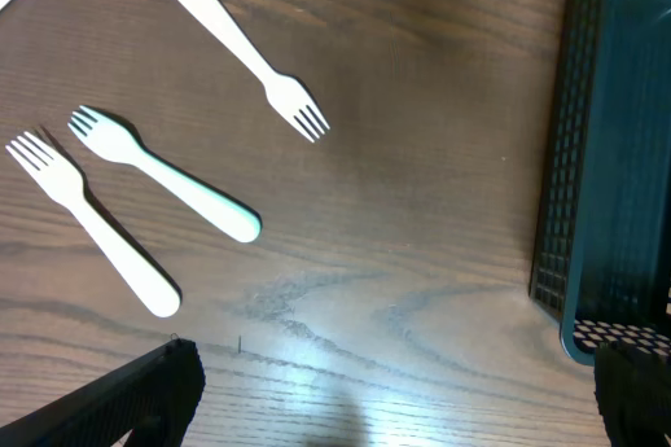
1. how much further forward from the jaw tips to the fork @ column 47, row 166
About 21.4 cm, forward only.
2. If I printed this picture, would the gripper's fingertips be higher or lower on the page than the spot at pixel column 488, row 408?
In the picture, the gripper's fingertips appear higher than the spot at pixel column 488, row 408.
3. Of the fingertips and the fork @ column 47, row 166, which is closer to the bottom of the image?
The fingertips are closer to the bottom edge than the fork @ column 47, row 166.
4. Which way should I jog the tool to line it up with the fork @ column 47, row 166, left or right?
Going by the photo, left.
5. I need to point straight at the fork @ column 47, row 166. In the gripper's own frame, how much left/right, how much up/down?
You'd move 24.9 cm left and 2.9 cm down.
